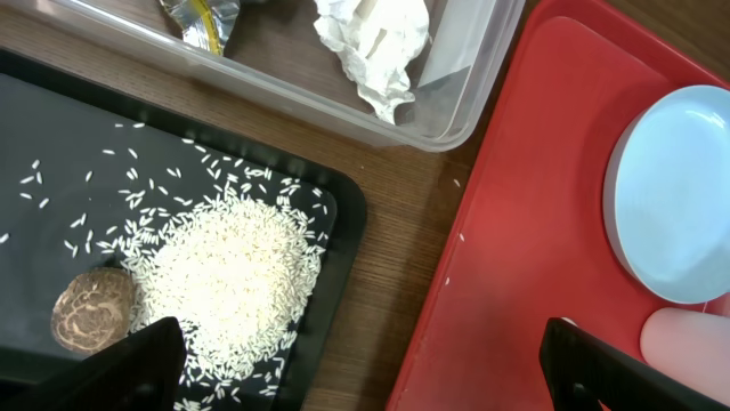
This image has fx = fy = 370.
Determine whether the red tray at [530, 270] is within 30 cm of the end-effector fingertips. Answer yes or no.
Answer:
Yes
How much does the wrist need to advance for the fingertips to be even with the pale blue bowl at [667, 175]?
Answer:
About 23.3 cm
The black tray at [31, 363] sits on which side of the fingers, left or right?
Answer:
Left
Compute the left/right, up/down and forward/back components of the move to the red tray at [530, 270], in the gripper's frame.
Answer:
13.3 cm right; 10.4 cm down; 17.3 cm forward
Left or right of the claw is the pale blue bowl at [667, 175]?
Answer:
Right
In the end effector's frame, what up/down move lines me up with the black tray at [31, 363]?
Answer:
10.3 cm down
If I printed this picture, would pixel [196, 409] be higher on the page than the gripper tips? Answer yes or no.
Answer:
No
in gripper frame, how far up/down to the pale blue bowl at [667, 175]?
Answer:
4.6 cm down
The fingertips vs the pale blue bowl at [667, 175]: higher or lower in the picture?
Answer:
Lower
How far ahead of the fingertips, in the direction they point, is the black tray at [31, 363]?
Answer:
About 7.9 cm
